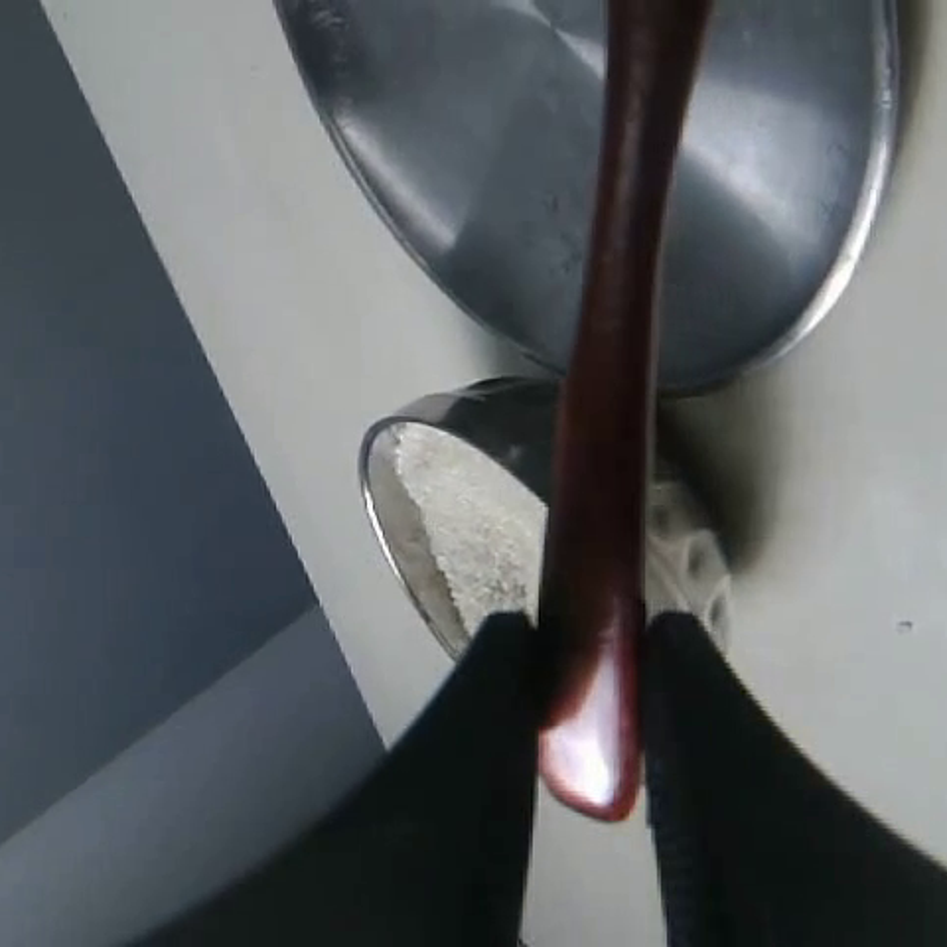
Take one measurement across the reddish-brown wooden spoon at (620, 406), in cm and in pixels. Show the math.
Physical span ≈ 1.1 cm
Endpoints: (562, 401), (652, 409)
Span in the image = √((652 − 562)² + (409 − 401)²) = 90 px
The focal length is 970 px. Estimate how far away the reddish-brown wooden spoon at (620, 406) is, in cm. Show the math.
Depth = focal length × physical span ÷ span in the image = 970 × 1.1 ÷ 90 = 11.9 cm
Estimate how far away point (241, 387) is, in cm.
57.8
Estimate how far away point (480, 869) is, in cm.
7.0
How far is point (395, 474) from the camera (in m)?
0.34
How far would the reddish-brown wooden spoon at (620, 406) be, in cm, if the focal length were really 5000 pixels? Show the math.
Depth = focal length × physical span ÷ span in the image = 5000 × 1.1 ÷ 90 = 61.1 cm
